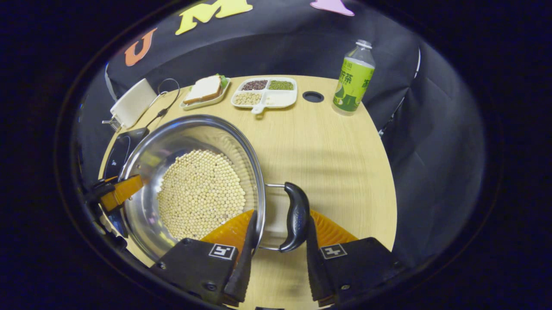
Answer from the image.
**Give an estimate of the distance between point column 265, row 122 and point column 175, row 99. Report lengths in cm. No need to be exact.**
41 cm

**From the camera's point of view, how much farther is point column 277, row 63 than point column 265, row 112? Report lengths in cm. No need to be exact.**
15 cm

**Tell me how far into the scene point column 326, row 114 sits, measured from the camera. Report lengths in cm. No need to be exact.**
28 cm

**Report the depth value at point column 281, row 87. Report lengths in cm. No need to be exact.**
33 cm

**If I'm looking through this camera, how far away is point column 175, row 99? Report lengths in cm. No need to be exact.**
38 cm

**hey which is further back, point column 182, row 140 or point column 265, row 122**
Point column 265, row 122

